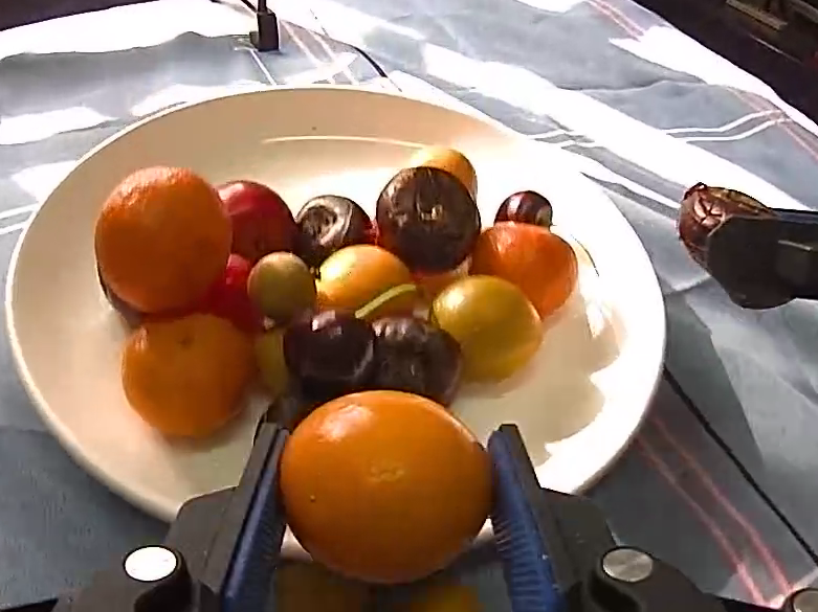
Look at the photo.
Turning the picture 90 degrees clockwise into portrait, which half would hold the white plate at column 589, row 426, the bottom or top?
Bottom
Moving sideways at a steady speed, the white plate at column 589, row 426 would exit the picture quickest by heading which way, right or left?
Right
